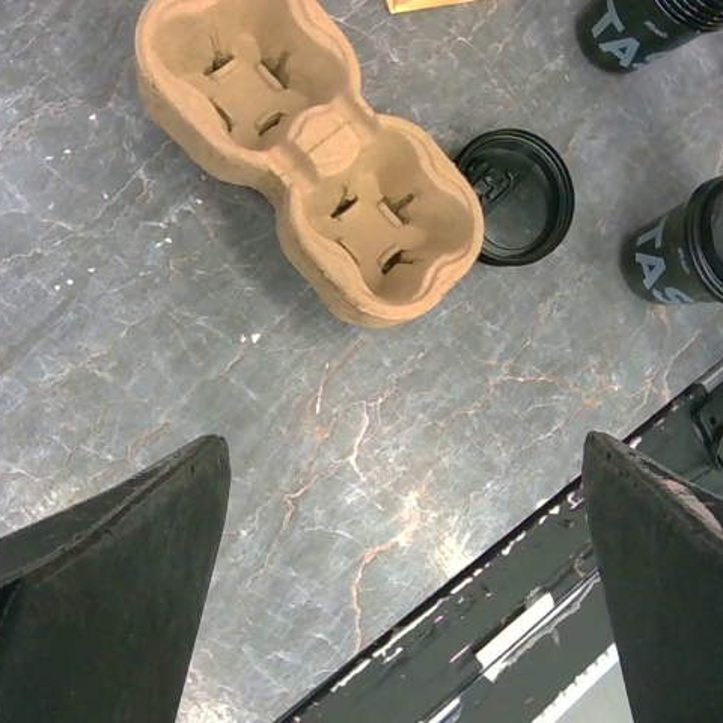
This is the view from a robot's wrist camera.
What distance is the lid at (514, 169) from the robot's fingertips? -> Estimated at 35.1cm.
